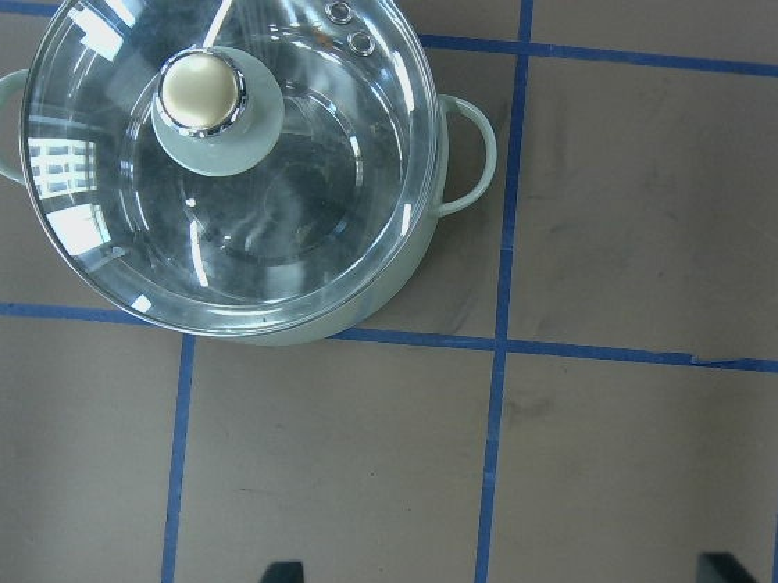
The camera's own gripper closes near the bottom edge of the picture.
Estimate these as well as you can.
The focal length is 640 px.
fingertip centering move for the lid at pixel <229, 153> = 13 centimetres to the left and 14 centimetres up
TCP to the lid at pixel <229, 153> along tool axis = 19 centimetres
